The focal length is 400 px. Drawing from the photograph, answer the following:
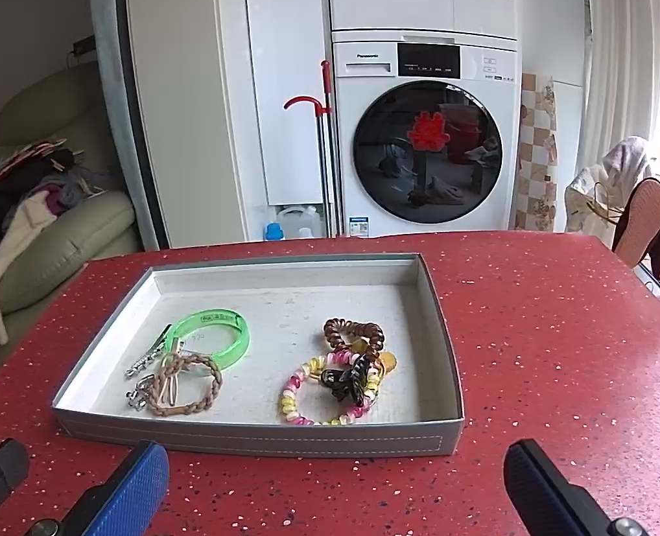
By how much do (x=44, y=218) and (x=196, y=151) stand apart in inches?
19.42

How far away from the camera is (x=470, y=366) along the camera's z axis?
296mm

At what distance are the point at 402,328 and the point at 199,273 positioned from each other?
0.718 ft

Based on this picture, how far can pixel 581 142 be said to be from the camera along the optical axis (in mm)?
1302

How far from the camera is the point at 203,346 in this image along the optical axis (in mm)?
333

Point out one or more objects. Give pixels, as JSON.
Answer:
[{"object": "pink-and-yellow beaded bracelet", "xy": [323, 397]}]

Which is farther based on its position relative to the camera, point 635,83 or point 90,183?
point 90,183

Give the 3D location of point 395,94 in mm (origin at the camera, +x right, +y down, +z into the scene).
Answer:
(202, -553, 1169)

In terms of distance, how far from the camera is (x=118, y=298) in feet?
1.432

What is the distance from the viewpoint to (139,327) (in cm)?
37.1

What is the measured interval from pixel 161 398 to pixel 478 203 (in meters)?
1.263

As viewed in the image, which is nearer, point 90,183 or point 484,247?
point 484,247

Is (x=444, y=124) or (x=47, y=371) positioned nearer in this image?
(x=47, y=371)

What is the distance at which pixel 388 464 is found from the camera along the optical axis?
0.223 meters

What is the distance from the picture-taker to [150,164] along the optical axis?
3.469 feet

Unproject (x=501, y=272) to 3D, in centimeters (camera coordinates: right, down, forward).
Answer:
(19.2, 0.1, 41.9)

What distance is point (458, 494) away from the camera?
0.199 metres

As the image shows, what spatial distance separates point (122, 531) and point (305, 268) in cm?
34.3
